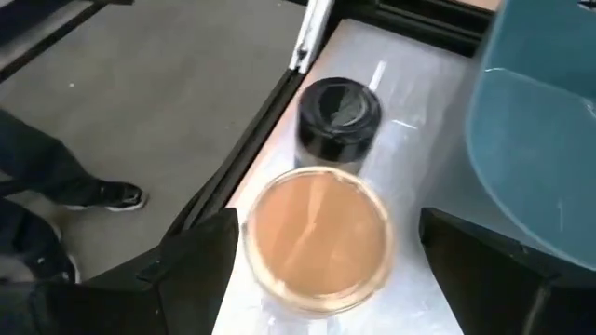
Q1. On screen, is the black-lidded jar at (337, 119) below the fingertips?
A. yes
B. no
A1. B. no

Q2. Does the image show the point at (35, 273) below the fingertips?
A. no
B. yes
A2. B. yes

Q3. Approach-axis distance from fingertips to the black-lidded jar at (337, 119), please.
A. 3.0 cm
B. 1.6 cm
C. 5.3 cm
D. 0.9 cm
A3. C. 5.3 cm

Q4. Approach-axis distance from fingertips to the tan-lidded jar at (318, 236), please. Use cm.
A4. 1.4 cm

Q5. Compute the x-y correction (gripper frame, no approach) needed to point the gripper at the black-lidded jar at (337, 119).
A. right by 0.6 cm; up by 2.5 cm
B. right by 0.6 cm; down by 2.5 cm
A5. A. right by 0.6 cm; up by 2.5 cm

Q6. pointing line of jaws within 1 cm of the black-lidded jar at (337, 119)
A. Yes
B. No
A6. B. No

